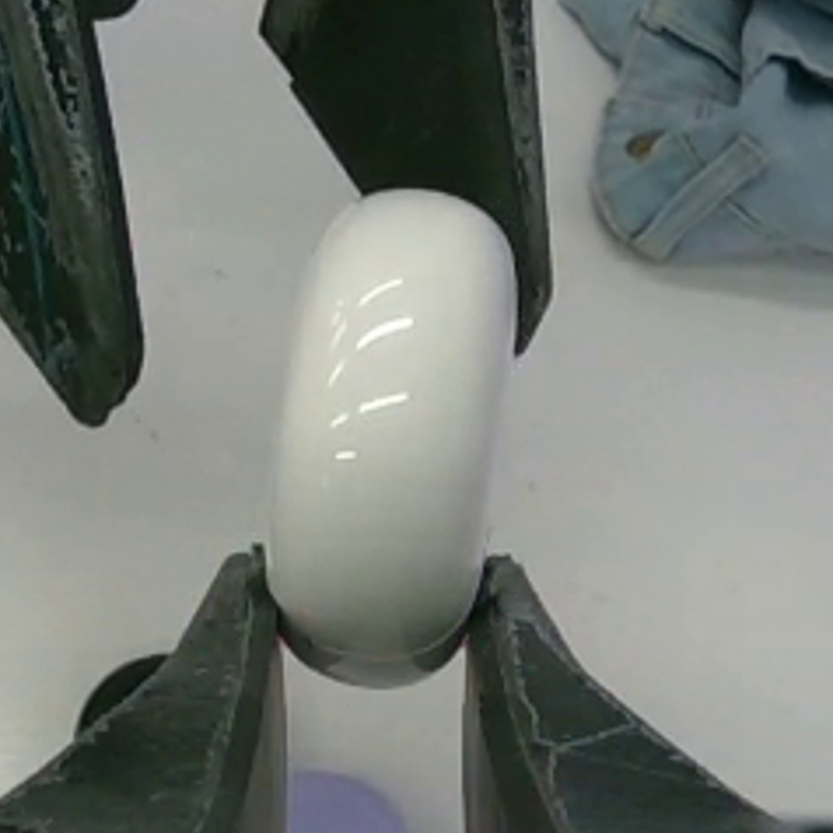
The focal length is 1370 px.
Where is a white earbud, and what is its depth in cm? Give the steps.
Pixel: (407, 320)
Edges: (356, 680), (421, 194)
Span in the image = sqrt((421 - 356)**2 + (680 - 194)**2) = 490 px
Actual span ~ 4.6 cm
Depth = focal length * actual span / span in the image = 1370 * 4.6 / 490 = 12.9 cm
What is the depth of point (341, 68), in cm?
18.9
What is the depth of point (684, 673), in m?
0.420
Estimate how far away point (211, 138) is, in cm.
49.6
